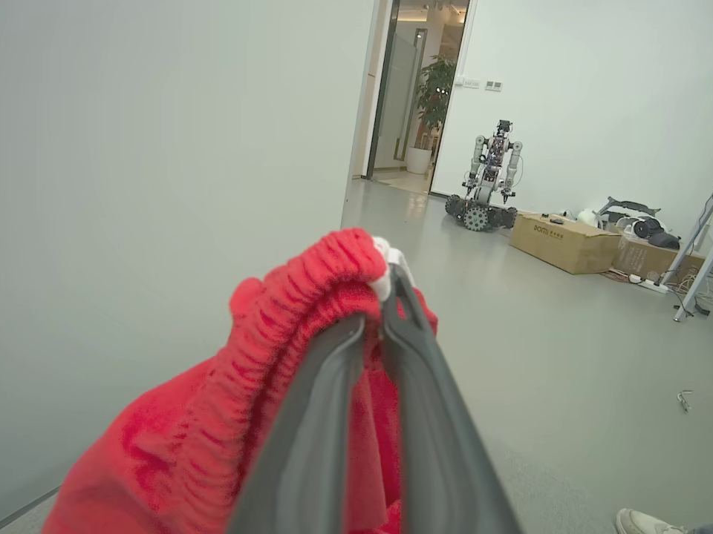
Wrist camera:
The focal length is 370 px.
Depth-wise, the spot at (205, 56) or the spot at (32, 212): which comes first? The spot at (32, 212).
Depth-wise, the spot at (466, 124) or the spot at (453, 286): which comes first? The spot at (453, 286).
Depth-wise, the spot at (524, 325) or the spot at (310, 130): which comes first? The spot at (310, 130).
